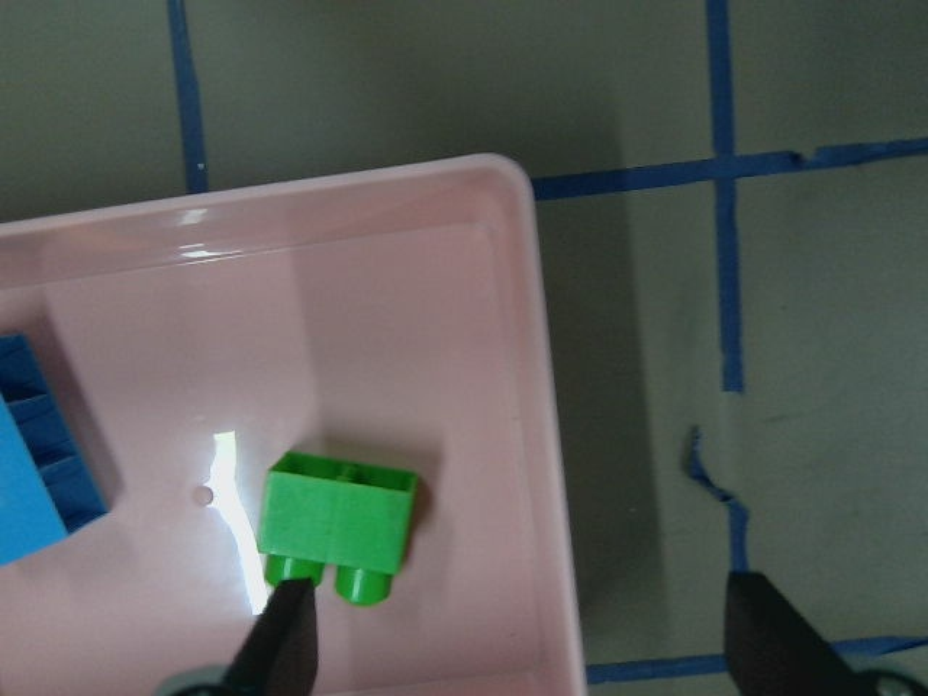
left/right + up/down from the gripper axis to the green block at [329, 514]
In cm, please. Left by 7.1 cm, down by 2.8 cm
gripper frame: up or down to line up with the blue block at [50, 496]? Down
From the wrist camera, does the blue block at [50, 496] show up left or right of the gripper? Left
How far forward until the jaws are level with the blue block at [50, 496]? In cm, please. 12.8 cm
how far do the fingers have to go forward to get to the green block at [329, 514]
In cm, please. 12.7 cm
